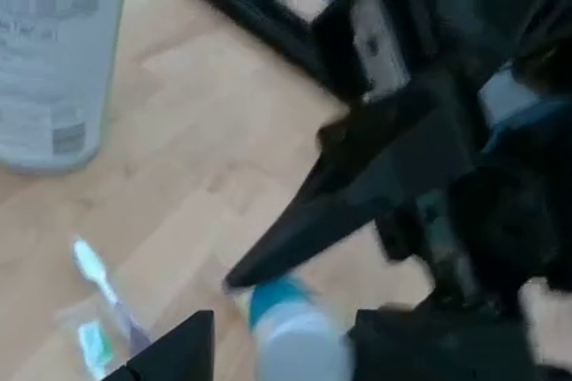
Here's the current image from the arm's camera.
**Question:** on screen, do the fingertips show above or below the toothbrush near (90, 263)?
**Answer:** Below.

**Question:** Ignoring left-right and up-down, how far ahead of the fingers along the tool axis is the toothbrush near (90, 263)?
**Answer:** Approximately 7.2 inches.

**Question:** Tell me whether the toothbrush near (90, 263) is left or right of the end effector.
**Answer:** Left.

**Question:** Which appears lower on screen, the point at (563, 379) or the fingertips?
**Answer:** The point at (563, 379).

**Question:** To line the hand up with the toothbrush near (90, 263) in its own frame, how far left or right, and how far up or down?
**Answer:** 4.5 inches to the left, 2.3 inches down.

